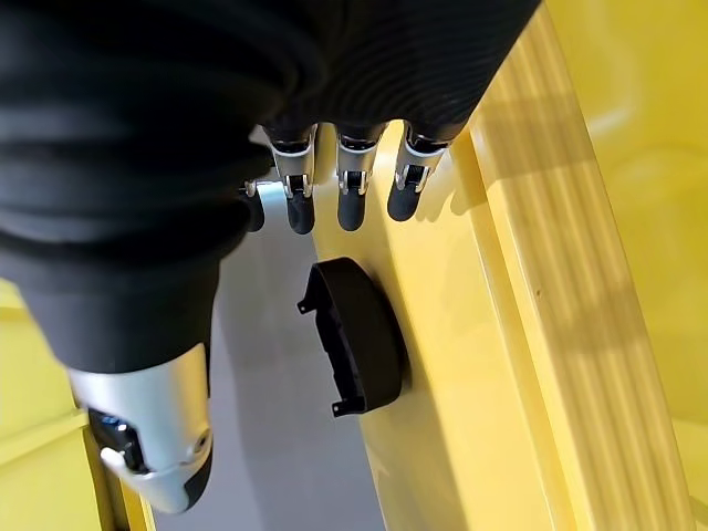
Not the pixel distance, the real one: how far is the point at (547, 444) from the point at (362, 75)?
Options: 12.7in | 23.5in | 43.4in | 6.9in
6.9in
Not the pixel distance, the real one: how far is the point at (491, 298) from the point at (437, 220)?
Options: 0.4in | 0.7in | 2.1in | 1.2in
2.1in
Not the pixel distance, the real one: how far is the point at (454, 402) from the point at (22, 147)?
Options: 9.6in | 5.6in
9.6in
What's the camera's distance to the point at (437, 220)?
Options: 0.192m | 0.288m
0.192m
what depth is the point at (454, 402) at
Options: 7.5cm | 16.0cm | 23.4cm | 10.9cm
23.4cm
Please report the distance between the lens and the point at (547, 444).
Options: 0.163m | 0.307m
0.163m
